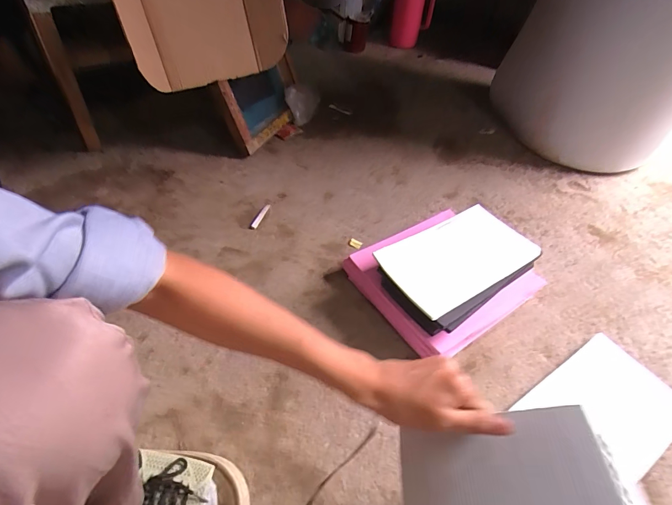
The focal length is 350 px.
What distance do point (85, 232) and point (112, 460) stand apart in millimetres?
146

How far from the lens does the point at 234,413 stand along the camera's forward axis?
53.5 centimetres

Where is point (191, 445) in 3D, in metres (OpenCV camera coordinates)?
(-0.206, 0.271, 0.504)

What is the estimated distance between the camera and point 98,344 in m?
0.194

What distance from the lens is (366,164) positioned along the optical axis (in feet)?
3.315

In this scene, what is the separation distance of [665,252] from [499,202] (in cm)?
38.2

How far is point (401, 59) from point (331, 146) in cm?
99.0

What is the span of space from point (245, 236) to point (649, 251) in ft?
3.132

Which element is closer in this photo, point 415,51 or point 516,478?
point 516,478

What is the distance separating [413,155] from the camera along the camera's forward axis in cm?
106.1

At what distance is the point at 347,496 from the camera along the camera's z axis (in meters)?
0.482

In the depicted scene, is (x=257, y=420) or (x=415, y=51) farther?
(x=415, y=51)

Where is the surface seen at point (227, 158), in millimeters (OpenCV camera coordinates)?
(-310, -268, 969)

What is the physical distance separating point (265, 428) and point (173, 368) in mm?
180

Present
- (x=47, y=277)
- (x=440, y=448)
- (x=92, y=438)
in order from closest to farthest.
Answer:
1. (x=92, y=438)
2. (x=47, y=277)
3. (x=440, y=448)

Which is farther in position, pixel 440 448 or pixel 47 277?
pixel 440 448

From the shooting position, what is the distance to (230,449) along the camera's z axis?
1.659ft

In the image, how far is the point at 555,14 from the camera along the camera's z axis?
1.093m

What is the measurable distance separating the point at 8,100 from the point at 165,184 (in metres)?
0.728

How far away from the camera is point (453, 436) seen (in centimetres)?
31.0

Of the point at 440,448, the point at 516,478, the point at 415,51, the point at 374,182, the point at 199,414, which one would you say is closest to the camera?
the point at 516,478

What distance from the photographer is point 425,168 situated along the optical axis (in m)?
1.013

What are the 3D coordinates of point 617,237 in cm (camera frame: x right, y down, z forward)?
(69.2, -4.1, 89.1)
